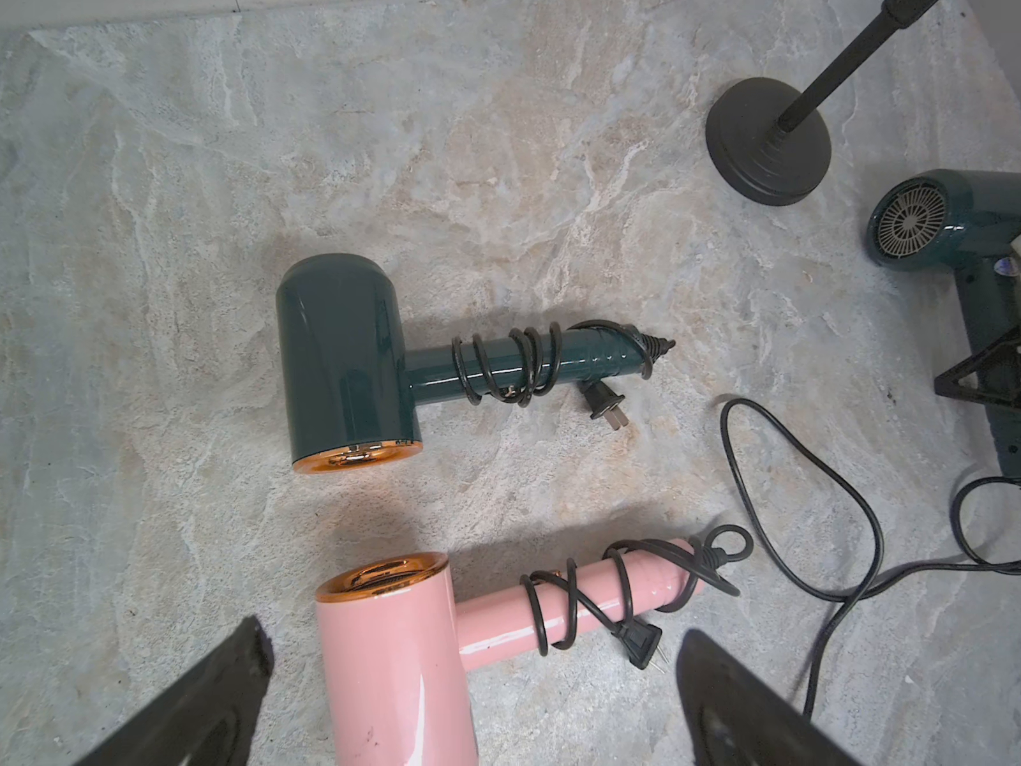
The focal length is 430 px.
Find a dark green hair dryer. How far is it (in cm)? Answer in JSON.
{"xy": [355, 381], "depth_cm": 23.1}
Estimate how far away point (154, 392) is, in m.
0.272
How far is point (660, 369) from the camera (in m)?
0.329
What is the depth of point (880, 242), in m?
0.370
